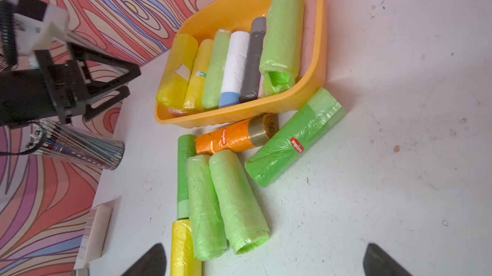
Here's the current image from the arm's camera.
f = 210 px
(1) Which way, right or left, would the bright green roll at (320, 114) travel in the picture if someone kicked it straight at the labelled green roll at (209, 240)?
(A) left
(B) right
Solution: (A)
(2) Cropping in from just one edge, from which edge, top or bottom, would the bright green roll at (320, 114) survive longer than the labelled green roll at (209, 240)?
(A) bottom
(B) top
Solution: (A)
(3) When the bright green roll at (320, 114) is pulled away from the labelled green roll at (209, 240), which side of the bright green roll at (320, 114) goes last, left or right?
(A) right
(B) left
Solution: (B)
